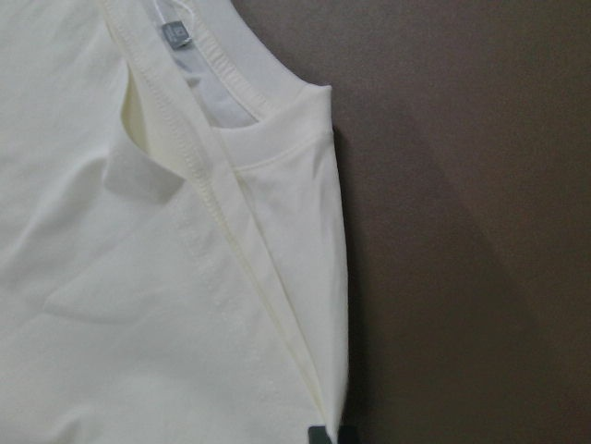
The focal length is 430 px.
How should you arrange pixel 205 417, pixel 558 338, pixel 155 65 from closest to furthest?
1. pixel 558 338
2. pixel 205 417
3. pixel 155 65

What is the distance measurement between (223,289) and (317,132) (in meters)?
0.089

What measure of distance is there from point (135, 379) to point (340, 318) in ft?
0.385

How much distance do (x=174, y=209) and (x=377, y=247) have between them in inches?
4.13

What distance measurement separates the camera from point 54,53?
24.6 cm

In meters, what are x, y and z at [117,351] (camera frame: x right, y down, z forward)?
(-0.094, 0.069, 0.224)

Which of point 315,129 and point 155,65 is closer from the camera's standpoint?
point 315,129

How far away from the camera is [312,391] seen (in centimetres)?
18.1

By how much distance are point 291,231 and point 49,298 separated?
0.142 meters

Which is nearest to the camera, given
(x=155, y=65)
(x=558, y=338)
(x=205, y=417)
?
(x=558, y=338)

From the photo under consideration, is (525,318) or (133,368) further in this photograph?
(133,368)

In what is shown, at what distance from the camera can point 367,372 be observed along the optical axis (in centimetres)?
19.7

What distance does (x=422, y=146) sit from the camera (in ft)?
0.653

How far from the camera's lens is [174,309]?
219 millimetres

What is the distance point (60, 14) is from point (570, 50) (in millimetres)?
267

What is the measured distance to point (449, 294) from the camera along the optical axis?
0.192 m

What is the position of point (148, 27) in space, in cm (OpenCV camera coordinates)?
(-8.1, -10.5, 23.2)

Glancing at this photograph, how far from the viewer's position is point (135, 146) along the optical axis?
0.226 m

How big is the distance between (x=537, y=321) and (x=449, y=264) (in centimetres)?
4.3

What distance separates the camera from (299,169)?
207 mm

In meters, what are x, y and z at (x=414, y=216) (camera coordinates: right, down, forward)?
(0.054, -0.002, 0.198)

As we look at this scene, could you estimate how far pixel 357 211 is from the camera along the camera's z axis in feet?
0.668

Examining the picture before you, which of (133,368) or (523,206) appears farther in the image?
(133,368)
